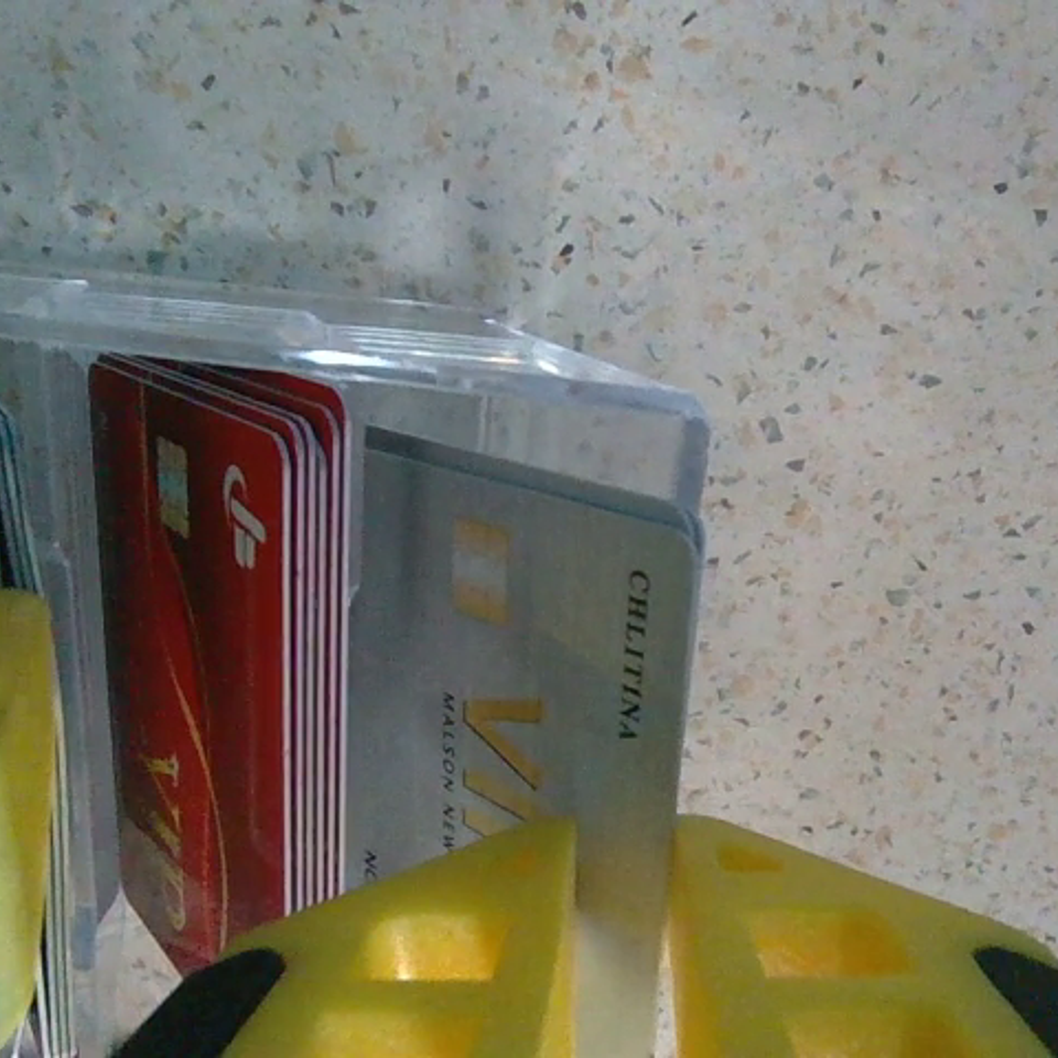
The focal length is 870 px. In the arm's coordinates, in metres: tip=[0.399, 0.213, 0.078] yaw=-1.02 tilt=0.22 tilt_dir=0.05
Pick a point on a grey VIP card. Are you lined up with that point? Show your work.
Grey VIP card: pixel (541, 640)
Spot straight below the gripper: (622, 858)
Offset right in the picture ≈ -0.007 m
Offset up in the picture ≈ 0.024 m
Picture right, in the arm's axes = (cos(yaw), sin(yaw)) = (cos(-1.02), sin(-1.02)) = (0.523, -0.852)
Picture up, in the arm's axes = (-sin(yaw), cos(yaw)) = (0.852, 0.523)
Move = offset right * picture right + offset up * picture up = -0.007 * (0.523, -0.852) + 0.024 * (0.852, 0.523) = (0.017, 0.019) m
New position = tip + move = (0.399, 0.213) + (0.017, 0.019) = (0.416, 0.232) m
Length of the move = sqrt(0.017^2 + 0.019^2) = 0.025 m
Lined up (within 0.02 m)? 0.025 >= 0.02, so no
